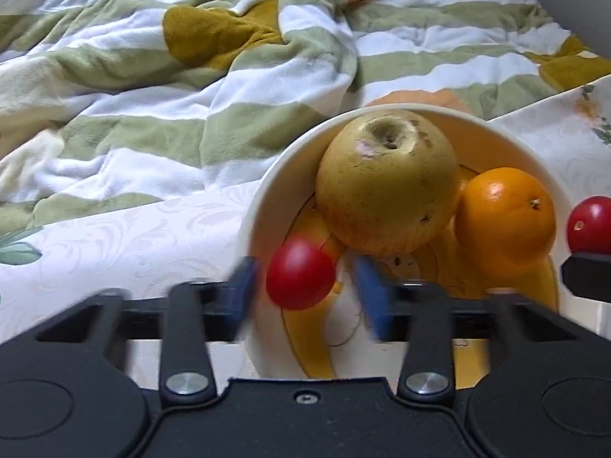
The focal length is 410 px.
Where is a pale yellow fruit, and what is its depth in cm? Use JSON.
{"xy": [386, 180], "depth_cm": 16.7}
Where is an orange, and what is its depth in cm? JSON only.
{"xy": [504, 217], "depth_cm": 17.3}
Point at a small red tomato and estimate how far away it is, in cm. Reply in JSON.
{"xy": [598, 225], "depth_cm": 12.2}
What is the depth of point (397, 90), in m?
0.509
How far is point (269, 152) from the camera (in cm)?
40.7
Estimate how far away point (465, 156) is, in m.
0.233
